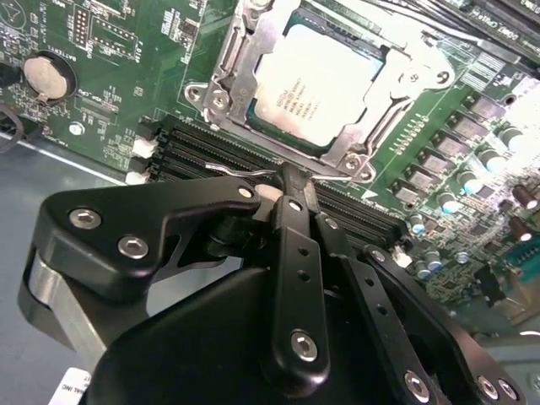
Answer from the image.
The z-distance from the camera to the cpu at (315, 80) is 14.2 centimetres.
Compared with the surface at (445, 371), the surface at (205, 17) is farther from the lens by 5.0 centimetres.
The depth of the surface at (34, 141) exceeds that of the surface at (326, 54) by 4.7 centimetres.
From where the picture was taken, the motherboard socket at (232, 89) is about 14.9 centimetres away.
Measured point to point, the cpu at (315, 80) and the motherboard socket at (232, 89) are 3.7 centimetres apart.
